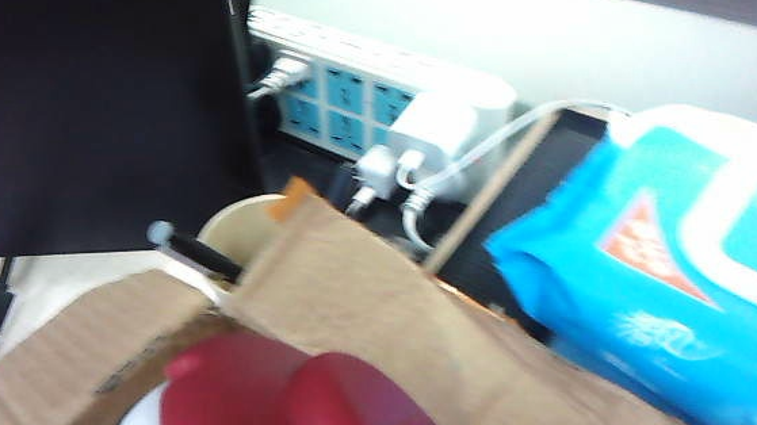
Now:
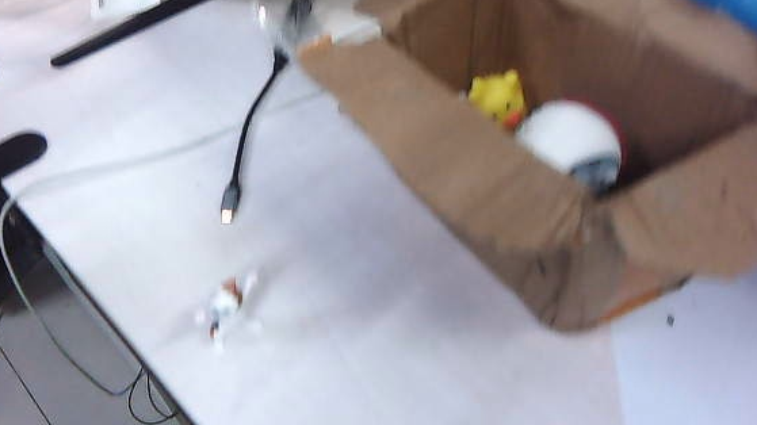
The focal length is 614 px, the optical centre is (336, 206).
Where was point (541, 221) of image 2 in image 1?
out of view
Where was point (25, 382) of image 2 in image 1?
out of view
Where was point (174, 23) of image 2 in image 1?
out of view
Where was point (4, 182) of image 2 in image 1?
out of view
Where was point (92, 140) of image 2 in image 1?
out of view
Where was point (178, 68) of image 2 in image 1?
out of view
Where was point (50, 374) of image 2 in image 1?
out of view
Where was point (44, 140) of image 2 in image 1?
out of view
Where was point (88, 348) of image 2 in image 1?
out of view
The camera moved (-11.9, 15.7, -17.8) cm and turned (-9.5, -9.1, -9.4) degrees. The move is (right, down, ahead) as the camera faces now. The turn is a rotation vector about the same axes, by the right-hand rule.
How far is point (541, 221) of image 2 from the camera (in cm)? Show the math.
In image 1: out of view, so can't triangulate
Depth by eye: about 28.4 cm
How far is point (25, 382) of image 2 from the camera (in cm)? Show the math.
In image 1: out of view, so can't triangulate
Depth by eye: about 113.5 cm
